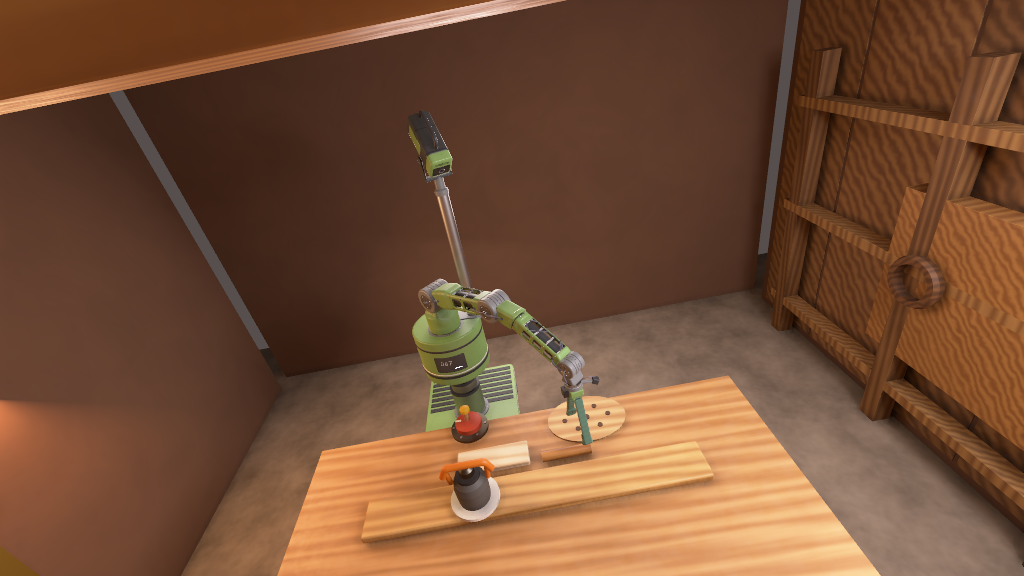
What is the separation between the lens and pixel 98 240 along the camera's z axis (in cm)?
236.2

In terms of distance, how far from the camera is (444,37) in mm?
2733

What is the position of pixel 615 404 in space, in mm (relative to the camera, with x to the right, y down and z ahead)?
(461, 519, 1962)

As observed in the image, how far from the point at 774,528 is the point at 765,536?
4.4 cm

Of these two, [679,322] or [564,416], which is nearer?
[564,416]

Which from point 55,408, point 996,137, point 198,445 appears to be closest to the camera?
point 996,137

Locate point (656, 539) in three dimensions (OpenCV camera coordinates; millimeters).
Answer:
(476, 828, 1450)

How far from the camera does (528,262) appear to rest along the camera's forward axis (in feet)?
11.643

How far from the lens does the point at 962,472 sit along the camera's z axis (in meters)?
2.191

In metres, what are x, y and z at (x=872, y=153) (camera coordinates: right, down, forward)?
(1.925, -0.718, 2.352)

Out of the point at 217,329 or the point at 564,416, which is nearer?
the point at 564,416

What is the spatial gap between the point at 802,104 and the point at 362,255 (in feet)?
10.190

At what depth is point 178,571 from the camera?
2.462 metres

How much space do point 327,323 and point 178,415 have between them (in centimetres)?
121.9

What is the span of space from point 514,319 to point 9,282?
7.252 feet

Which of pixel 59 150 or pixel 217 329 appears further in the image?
pixel 217 329

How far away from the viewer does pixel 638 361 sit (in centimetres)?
331.9

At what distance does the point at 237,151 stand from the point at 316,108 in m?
0.631

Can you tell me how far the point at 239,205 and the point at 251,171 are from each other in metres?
0.282

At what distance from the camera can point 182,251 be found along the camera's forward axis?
116.08 inches

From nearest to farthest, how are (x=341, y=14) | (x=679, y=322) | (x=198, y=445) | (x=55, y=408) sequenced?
(x=341, y=14) < (x=55, y=408) < (x=198, y=445) < (x=679, y=322)

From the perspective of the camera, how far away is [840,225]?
8.296 feet

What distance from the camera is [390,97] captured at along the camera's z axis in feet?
9.432
